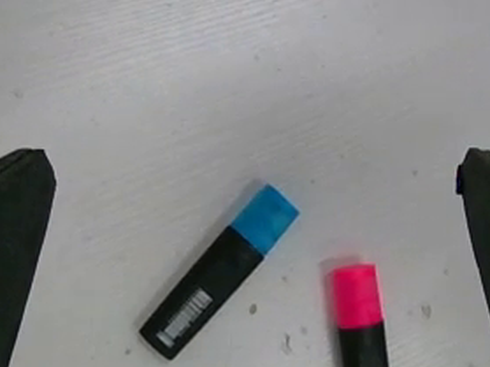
Query: Range to the blue-capped highlighter? A rough figure will do.
Result: About 37 cm from the camera.
Query: Length of the blue-capped highlighter (longest side)? A rough figure will do.
Result: close to 10 cm
